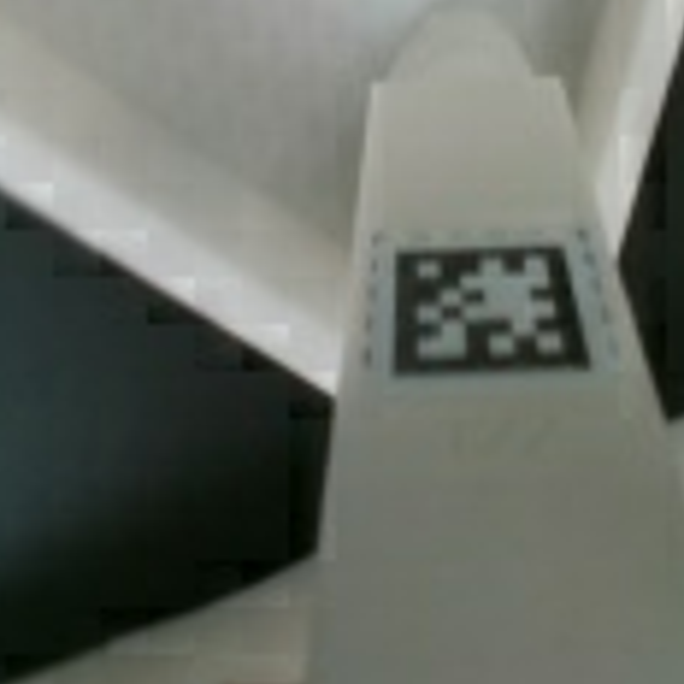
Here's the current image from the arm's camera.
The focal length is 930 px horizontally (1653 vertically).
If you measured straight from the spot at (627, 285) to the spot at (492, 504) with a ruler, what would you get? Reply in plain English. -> In the real scene, the spot at (627, 285) and the spot at (492, 504) are separated by 4.7 inches, point to point.
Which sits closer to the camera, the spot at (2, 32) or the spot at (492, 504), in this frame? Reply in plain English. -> Looking at the spot at (2, 32) and the spot at (492, 504), what sits nearer the lens is the spot at (492, 504).
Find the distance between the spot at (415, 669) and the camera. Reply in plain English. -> The camera depth at the spot at (415, 669) is 2.8 inches.
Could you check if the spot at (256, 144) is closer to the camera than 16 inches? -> Yes.
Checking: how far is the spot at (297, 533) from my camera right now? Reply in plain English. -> The z-distance from the camera to the spot at (297, 533) is 8.2 inches.
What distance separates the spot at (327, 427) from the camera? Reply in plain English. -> The spot at (327, 427) sits 7.9 inches from the camera.
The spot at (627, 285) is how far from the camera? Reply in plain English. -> The camera sees the spot at (627, 285) at a depth of 7.5 inches.
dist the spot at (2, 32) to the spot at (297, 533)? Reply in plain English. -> The estimated distance from the spot at (297, 533) to the spot at (2, 32) is 3.2 inches.
